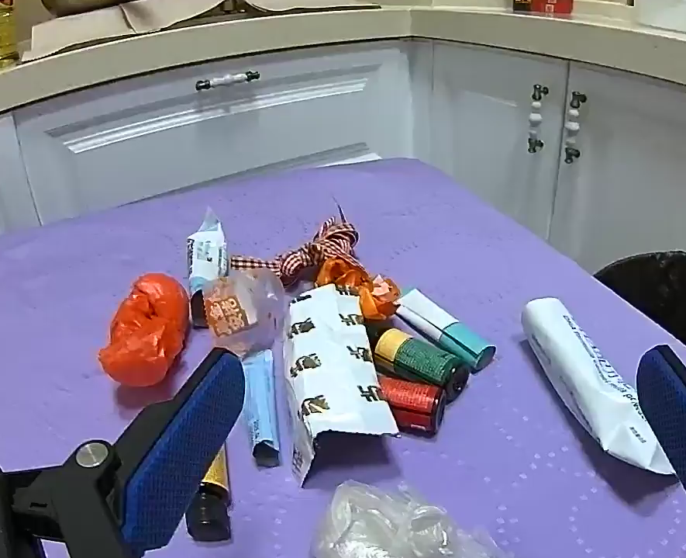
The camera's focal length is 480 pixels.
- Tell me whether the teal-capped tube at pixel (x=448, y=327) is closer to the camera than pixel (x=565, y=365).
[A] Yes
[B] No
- [B]
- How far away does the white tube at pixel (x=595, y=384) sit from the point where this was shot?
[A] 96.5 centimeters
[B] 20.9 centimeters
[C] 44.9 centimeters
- [B]
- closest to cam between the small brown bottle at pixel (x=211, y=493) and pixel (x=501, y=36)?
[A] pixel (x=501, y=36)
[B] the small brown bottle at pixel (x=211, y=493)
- [B]
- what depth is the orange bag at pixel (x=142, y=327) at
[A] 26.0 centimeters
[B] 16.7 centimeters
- [A]
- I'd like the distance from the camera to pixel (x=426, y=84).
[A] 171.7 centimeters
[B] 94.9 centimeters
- [B]
